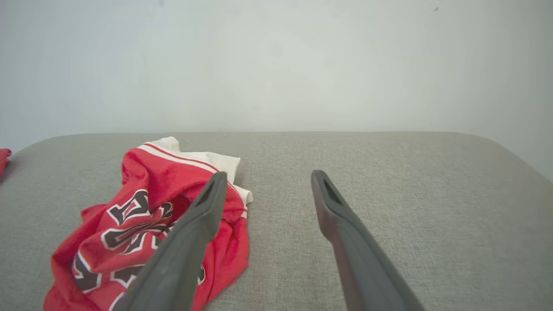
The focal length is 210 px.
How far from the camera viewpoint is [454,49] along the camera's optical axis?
43.2cm

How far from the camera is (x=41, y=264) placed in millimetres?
217

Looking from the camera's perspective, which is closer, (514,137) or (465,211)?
(465,211)

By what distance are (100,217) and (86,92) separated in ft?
2.023

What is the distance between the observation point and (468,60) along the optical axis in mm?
441

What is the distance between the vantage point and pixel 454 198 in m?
0.255

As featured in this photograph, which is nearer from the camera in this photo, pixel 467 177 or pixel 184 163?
pixel 184 163

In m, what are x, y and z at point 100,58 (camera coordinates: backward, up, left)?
(-0.524, 0.292, 0.450)

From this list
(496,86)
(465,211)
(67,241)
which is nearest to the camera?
(67,241)

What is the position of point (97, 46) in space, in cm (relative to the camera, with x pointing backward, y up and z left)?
(-50.8, 31.6, 44.6)

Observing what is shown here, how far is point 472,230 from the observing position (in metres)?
0.219

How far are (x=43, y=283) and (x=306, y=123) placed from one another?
54.1cm

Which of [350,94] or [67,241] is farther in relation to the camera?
[350,94]

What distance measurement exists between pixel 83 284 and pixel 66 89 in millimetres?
699

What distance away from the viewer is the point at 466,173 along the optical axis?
29.1 centimetres

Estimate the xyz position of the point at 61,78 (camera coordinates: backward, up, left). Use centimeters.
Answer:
(-56.2, 26.3, 59.7)

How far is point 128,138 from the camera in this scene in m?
0.460

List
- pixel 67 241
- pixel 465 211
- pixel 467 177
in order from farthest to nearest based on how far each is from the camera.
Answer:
pixel 467 177, pixel 465 211, pixel 67 241

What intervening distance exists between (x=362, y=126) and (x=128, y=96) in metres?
0.637

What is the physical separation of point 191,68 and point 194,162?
41.4cm

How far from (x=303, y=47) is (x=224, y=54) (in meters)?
0.181

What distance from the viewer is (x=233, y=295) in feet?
0.605

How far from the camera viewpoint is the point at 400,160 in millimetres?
320
